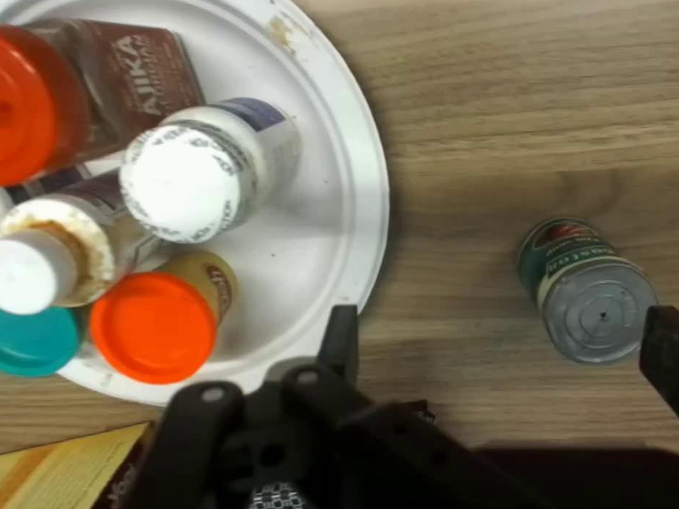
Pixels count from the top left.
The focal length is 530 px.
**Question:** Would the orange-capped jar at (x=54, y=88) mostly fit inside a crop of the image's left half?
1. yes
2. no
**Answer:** 1

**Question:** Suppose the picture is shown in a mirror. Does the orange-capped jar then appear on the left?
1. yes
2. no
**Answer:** 2

